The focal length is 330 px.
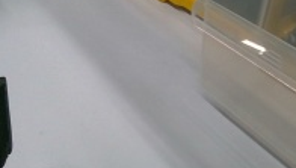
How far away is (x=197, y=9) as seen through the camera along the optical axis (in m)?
0.196

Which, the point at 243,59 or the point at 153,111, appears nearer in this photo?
the point at 243,59

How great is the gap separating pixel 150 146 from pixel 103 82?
0.077 metres

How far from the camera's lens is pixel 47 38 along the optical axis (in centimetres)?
33.8

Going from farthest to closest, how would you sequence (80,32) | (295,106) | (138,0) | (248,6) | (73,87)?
(138,0) → (80,32) → (73,87) → (248,6) → (295,106)

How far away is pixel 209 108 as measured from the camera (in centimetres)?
26.9

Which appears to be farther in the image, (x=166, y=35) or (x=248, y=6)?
(x=166, y=35)

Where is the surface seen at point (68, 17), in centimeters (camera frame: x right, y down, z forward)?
(-8.9, -7.5, 36.2)

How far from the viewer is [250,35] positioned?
17.4 centimetres

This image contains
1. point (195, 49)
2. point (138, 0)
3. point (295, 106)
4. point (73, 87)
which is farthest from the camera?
point (138, 0)

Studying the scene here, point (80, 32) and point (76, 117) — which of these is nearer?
point (76, 117)

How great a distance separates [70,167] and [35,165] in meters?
0.026

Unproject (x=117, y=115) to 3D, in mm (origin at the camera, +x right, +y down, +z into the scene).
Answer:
(-25, 25, 266)

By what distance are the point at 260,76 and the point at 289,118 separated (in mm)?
30

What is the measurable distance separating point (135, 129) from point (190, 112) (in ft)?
0.154

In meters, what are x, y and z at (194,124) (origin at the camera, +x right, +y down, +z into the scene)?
(0.035, 0.031, 0.258)

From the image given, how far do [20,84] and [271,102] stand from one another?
212mm

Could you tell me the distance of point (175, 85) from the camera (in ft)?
0.939

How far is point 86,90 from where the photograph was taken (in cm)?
28.6

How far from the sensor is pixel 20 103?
278 mm

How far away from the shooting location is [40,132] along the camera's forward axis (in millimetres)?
258

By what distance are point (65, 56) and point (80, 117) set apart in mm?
78

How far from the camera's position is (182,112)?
0.266 metres
